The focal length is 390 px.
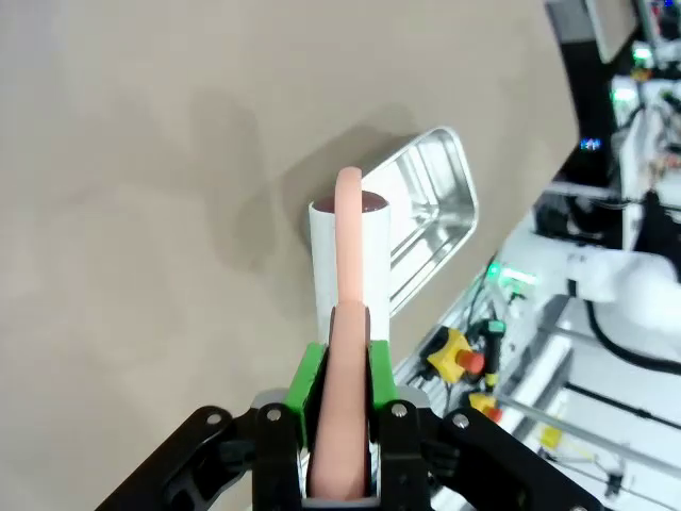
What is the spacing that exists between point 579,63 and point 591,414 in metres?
1.457

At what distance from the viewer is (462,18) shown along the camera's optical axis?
16.46 inches

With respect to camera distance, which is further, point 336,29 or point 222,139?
point 336,29

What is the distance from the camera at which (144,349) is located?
0.895 feet

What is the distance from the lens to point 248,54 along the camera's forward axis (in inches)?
10.99

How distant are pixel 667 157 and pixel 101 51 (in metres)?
2.966

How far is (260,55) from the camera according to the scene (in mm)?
285

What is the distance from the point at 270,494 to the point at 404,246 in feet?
1.170

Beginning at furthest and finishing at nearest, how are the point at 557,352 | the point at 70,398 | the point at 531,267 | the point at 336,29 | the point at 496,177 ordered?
the point at 557,352 → the point at 531,267 → the point at 496,177 → the point at 336,29 → the point at 70,398

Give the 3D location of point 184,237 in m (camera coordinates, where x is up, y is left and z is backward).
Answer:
(0.018, 0.119, -0.280)

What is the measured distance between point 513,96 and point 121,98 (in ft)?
1.704

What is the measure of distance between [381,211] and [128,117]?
195 millimetres

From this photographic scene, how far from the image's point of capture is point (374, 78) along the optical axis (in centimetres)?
35.5

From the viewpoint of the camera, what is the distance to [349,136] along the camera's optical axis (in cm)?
35.2

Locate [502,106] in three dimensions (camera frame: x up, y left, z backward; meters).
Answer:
(0.222, -0.234, -0.493)

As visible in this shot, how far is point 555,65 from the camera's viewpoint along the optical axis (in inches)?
23.23

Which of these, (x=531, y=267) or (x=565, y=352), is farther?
(x=565, y=352)

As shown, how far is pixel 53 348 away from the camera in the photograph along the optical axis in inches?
8.93

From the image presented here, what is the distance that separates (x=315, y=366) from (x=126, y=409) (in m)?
0.236

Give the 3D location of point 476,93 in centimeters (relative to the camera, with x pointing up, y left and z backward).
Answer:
(22.0, -17.8, -45.3)

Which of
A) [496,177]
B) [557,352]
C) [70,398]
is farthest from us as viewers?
[557,352]

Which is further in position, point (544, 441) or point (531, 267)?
point (544, 441)

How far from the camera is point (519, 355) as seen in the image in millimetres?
963
